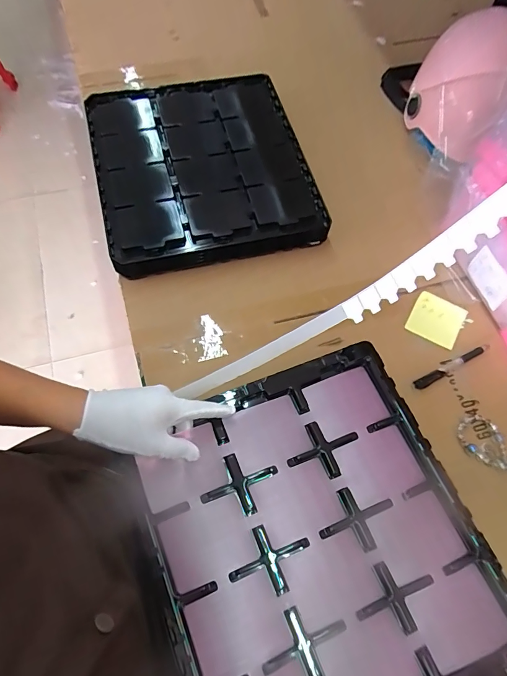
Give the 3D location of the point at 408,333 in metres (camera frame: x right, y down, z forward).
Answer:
(0.235, -0.001, 0.602)

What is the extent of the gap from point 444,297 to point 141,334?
47.6 cm

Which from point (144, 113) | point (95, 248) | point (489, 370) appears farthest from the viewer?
point (95, 248)

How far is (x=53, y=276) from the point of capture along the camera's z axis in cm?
152.6

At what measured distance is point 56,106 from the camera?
1.780 m

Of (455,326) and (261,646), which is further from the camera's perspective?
(455,326)

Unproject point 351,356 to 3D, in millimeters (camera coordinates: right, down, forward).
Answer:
(125, 28, 497)

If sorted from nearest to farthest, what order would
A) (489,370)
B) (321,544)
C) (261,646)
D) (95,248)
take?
(261,646)
(321,544)
(489,370)
(95,248)

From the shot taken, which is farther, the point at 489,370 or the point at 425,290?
the point at 425,290

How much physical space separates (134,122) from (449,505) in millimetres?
758

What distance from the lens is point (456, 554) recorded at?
0.394 metres

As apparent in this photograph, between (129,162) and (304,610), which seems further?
(129,162)

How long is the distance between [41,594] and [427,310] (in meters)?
0.600

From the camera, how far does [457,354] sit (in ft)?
1.921

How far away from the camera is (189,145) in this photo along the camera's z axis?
0.706 metres

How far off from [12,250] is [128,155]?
115.5 centimetres

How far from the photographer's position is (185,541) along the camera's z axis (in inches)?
14.95

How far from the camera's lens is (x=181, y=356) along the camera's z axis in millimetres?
561

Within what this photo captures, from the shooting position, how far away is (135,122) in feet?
2.339

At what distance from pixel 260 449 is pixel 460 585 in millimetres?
248

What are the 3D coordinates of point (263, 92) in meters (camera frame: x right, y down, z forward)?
(0.017, -0.449, 0.781)

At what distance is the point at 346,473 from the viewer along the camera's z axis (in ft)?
1.415

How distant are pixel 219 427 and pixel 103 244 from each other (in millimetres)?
1319
